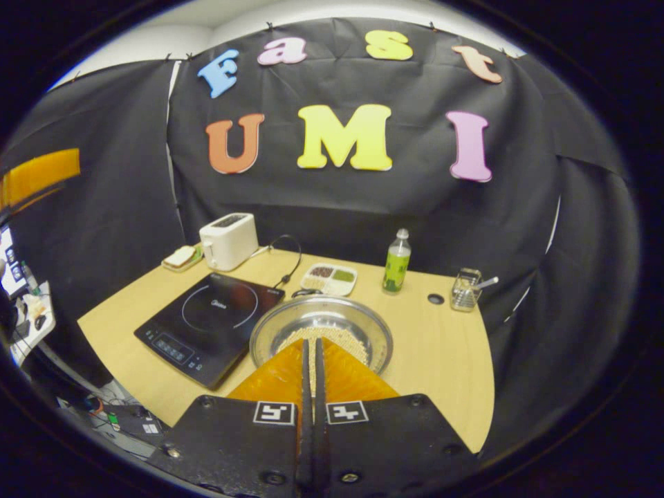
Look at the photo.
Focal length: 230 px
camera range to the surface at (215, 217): 95 centimetres.
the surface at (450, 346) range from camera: 44 centimetres.
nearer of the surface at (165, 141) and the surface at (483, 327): The surface at (483, 327).
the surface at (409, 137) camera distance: 68 centimetres.
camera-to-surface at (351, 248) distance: 89 centimetres.
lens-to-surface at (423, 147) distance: 68 centimetres.
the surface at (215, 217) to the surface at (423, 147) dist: 97 centimetres.
